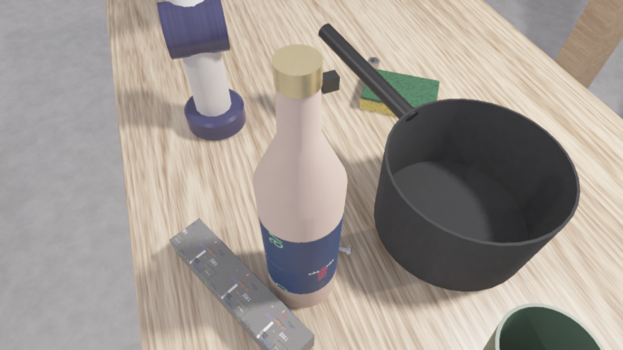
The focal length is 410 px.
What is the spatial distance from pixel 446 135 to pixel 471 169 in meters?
0.071

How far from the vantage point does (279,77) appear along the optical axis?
235 millimetres

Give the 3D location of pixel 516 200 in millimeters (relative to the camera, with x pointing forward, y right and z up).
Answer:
(536, 268, -33)

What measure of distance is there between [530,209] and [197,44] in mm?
453

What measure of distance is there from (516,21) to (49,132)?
2566 millimetres

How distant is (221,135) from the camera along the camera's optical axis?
0.594m

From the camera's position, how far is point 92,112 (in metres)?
1.922

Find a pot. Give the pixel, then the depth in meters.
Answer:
(464, 185), 0.554 meters

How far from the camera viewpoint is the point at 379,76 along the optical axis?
1.652ft

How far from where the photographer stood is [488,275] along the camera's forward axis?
42.9 centimetres

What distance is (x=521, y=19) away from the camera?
243.8 centimetres

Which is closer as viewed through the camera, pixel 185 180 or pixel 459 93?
pixel 185 180

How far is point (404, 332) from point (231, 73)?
492 mm

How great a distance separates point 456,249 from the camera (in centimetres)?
39.6

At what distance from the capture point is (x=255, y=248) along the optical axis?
498mm

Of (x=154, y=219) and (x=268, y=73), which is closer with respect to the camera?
(x=154, y=219)

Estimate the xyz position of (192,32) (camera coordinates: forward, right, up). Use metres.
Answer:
(0.474, -0.137, 0.165)

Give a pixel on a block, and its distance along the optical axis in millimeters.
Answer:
(330, 82), 657 millimeters

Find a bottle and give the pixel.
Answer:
(300, 185)

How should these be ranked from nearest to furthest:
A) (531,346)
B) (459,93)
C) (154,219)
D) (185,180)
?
(531,346) → (154,219) → (185,180) → (459,93)

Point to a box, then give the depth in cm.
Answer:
(240, 290), 42.7 cm
